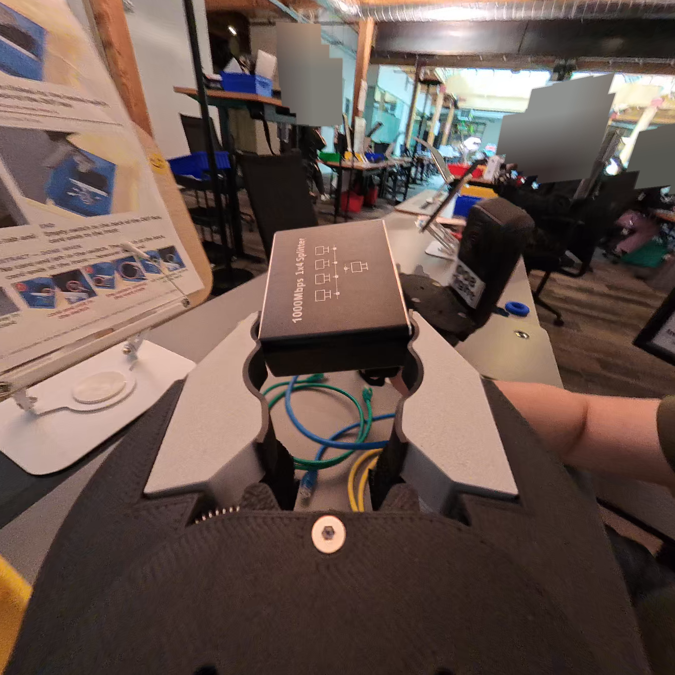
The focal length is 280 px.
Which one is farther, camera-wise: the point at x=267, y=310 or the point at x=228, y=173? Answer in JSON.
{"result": "point at x=228, y=173"}
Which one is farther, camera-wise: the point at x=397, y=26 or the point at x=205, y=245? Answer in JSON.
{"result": "point at x=397, y=26"}
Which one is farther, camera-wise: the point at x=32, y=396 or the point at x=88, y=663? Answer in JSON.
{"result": "point at x=32, y=396"}
